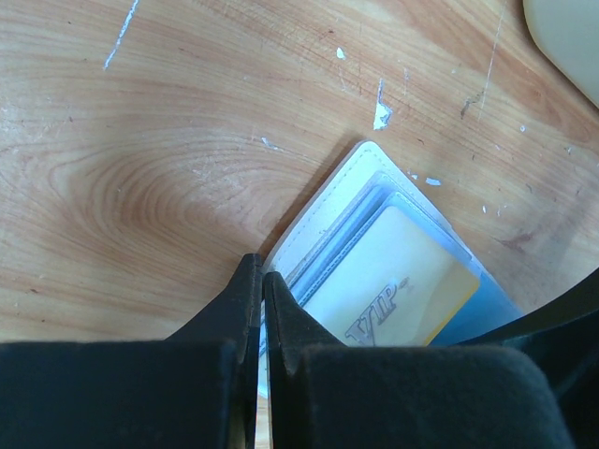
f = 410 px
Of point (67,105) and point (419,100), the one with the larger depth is point (419,100).
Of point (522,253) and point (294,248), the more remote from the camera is point (522,253).
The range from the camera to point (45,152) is 10.9 cm.
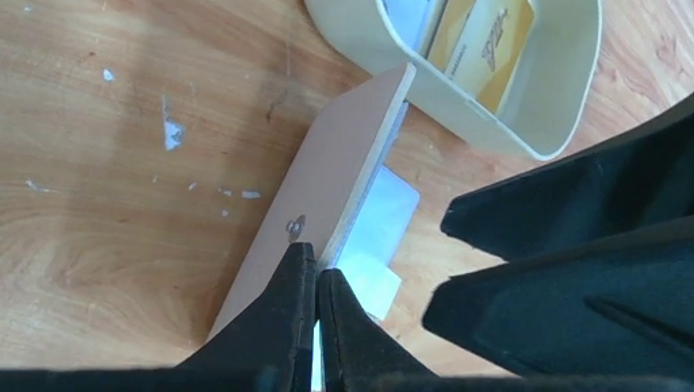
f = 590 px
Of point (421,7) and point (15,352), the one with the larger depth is point (421,7).
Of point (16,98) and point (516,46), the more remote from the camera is point (516,46).
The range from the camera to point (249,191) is 22.4 cm.
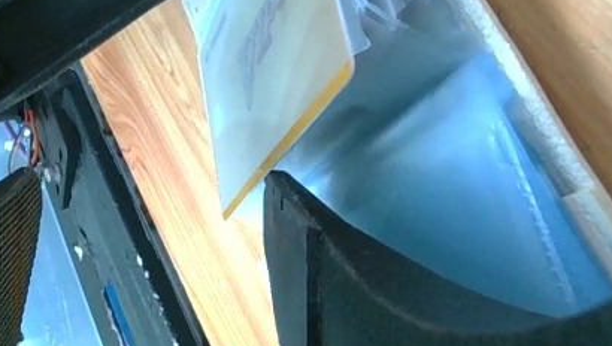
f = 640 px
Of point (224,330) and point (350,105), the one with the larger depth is point (224,330).
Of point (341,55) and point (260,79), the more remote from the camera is point (260,79).
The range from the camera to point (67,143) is 35.8 cm.
